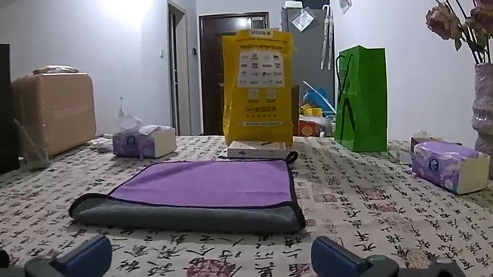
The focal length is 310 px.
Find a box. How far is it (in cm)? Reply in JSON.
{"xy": [238, 150], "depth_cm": 69.9}
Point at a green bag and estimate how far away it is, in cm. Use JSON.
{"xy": [360, 66], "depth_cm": 67.8}
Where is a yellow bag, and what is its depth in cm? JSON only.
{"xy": [256, 57], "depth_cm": 73.4}
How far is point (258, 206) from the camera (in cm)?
38.9
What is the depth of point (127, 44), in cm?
304.6
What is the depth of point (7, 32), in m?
3.260
